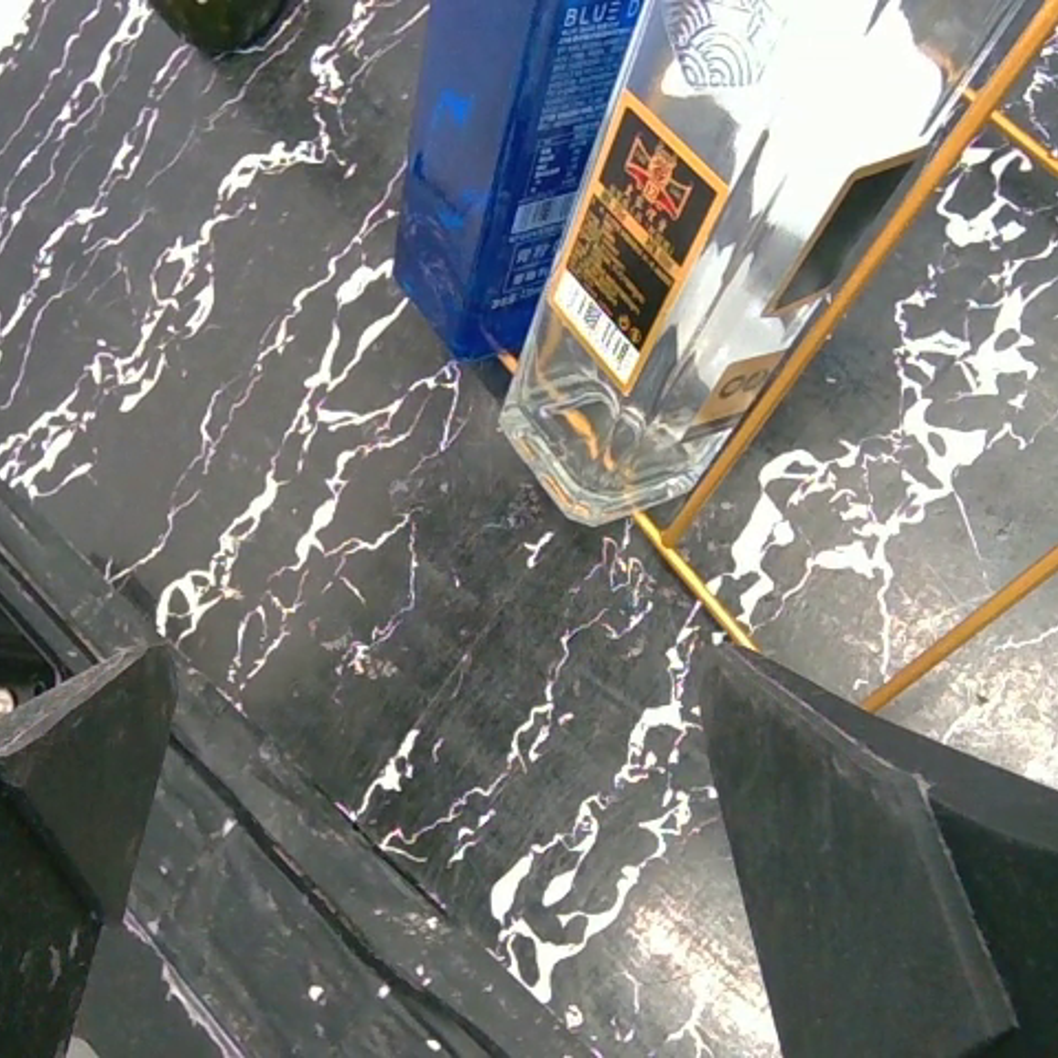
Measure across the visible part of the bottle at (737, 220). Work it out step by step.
Real size ≈ 7.6 cm
Endpoints: (602, 131), (832, 283)
Size in the image = √((832 − 602)² + (283 − 131)²) = 276 px
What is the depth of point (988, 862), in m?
0.071
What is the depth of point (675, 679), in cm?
34.5
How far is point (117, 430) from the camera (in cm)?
48.6
